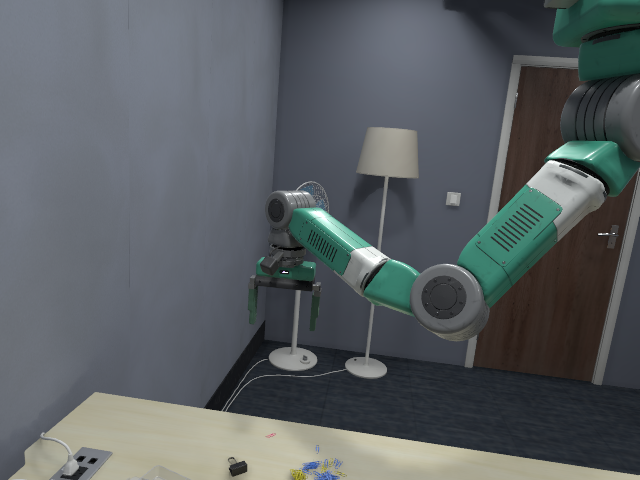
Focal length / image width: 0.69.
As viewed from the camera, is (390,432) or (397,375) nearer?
(390,432)

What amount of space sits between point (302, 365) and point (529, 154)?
1.969 m

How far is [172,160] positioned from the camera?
61.00 inches

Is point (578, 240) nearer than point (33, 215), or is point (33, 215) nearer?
point (33, 215)

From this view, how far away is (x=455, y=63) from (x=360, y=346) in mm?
1979

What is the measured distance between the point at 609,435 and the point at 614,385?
70.5cm

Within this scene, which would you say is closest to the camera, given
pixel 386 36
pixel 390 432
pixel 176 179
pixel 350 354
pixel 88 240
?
pixel 88 240

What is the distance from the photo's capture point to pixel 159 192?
148.1 cm

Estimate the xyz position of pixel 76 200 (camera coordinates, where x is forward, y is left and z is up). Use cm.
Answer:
(107.4, 58.2, 9.4)

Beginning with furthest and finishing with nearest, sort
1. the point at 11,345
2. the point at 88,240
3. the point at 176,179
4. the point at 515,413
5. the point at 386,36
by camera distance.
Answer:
the point at 386,36, the point at 515,413, the point at 176,179, the point at 88,240, the point at 11,345

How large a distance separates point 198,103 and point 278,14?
136.4cm

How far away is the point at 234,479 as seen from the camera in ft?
2.916

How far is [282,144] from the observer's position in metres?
3.011

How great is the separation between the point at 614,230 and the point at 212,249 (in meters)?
2.482

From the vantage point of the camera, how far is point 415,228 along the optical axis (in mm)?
3001

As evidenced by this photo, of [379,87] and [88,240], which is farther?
[379,87]

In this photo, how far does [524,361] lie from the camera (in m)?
3.076

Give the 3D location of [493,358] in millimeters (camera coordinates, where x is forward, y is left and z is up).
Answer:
(3100, -1197, -818)

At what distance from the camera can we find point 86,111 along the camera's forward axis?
1076 mm

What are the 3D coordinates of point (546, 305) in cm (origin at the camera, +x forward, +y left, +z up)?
(298.5, -150.5, -43.5)

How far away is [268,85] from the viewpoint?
2695mm

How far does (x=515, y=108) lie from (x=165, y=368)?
2469 mm

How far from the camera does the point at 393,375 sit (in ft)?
9.576
